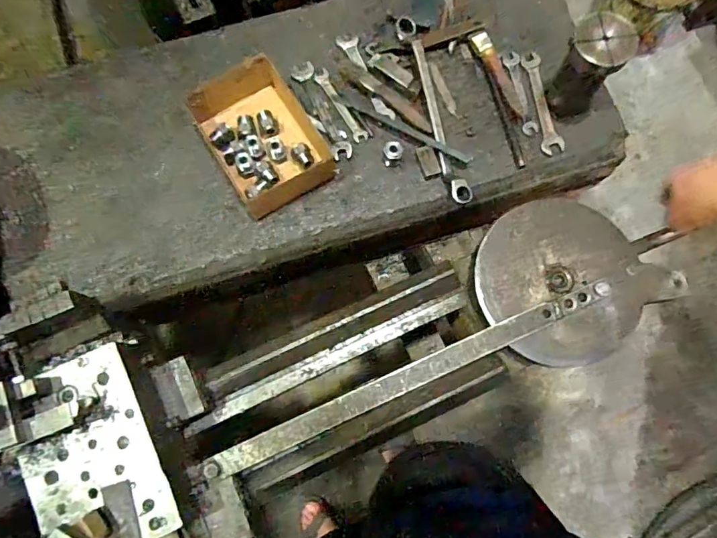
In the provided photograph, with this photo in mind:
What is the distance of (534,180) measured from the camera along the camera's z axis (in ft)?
1.946

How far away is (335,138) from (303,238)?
134mm

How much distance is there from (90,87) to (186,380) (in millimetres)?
418

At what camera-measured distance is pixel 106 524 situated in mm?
399

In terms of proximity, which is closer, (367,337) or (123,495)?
(123,495)

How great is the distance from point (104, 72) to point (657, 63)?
1.748 meters

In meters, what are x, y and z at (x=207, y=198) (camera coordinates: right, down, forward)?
(-0.188, -0.087, 0.584)

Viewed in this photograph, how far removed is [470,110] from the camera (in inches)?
23.79

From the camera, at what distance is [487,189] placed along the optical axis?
582 mm

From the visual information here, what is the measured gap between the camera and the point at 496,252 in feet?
1.723

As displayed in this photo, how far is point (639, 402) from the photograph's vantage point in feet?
4.346

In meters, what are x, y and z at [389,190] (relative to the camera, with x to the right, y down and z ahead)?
(0.038, -0.097, 0.583)

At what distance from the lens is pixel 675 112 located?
1637mm

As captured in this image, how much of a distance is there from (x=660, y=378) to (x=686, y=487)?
0.290 metres

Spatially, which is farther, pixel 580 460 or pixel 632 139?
pixel 632 139

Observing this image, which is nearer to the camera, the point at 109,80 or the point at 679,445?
the point at 109,80

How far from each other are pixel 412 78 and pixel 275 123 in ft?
0.597

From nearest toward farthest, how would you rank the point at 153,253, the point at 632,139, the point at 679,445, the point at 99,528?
the point at 99,528 < the point at 153,253 < the point at 679,445 < the point at 632,139

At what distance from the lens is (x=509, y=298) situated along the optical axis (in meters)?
0.511

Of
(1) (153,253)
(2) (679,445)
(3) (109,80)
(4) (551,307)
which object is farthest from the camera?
(2) (679,445)

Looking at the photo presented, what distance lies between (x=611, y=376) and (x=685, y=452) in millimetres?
271

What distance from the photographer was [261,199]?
55.0 cm

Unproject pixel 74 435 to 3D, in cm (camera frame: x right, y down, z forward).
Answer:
(-25.9, 15.2, 42.7)
